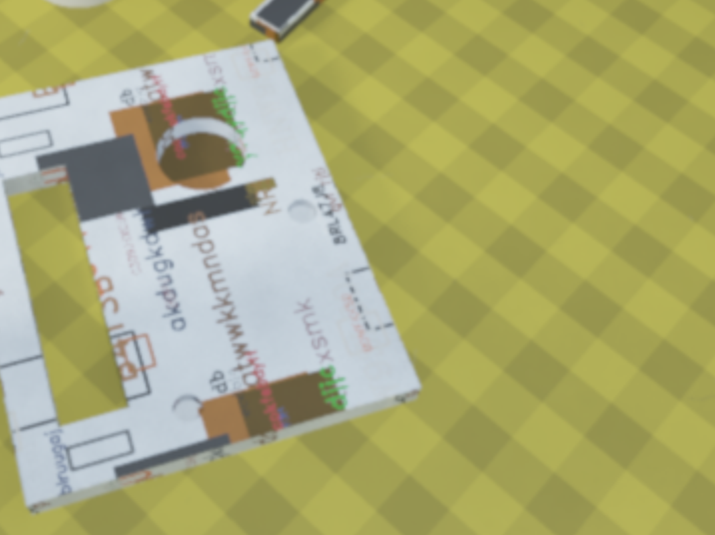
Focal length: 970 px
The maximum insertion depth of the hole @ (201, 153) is 0.8 centimetres.
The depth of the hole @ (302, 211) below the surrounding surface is 0.4 centimetres.
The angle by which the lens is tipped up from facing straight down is 30 degrees.
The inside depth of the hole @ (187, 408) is 0.5 centimetres.
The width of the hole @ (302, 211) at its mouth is 1.0 centimetres.
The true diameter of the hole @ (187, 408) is 0.9 centimetres.
